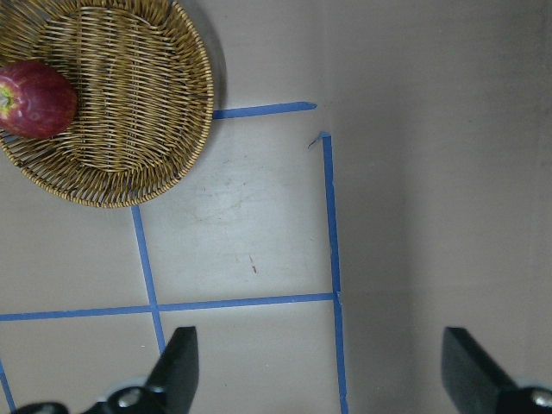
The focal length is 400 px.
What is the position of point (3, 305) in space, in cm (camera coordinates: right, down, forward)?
(-37.3, 13.1, 53.2)

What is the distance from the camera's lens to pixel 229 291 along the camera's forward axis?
0.517 metres

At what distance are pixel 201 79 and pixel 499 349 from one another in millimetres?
502

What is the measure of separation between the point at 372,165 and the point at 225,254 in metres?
0.209

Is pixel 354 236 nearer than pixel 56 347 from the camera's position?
Yes

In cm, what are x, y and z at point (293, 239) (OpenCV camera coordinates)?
(1.2, 4.0, 49.5)

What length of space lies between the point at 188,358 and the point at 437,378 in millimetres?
512

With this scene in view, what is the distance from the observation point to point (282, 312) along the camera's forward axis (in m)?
0.523

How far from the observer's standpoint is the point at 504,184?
46.9cm

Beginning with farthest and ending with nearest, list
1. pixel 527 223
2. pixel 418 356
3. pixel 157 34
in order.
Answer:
pixel 418 356 → pixel 527 223 → pixel 157 34

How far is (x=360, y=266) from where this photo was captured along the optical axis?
1.648 feet

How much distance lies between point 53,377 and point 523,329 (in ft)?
2.096

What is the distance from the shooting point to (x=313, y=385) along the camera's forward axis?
0.551m

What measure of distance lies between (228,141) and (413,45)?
22.8cm

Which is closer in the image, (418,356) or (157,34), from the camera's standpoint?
(157,34)

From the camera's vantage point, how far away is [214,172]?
47.6cm

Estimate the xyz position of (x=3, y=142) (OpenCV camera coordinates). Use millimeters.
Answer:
(-304, -70, 434)

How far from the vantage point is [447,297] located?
20.08 inches

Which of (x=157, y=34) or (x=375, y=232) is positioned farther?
(x=375, y=232)

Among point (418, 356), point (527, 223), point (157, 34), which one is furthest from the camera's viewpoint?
point (418, 356)

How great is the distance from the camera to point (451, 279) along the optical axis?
19.82 inches

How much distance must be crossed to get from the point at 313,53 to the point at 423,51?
117 millimetres

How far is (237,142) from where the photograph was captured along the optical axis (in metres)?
0.465
